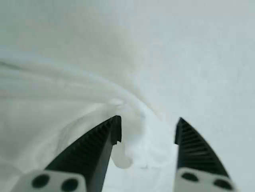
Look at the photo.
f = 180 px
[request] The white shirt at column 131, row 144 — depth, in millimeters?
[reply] 182 mm
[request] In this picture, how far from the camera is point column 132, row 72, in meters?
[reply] 0.187 m
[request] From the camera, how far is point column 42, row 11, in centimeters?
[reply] 17.1 cm
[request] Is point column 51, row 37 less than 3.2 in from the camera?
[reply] nope
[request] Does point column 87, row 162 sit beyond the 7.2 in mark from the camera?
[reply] nope
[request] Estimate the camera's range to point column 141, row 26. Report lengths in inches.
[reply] 7.3 in
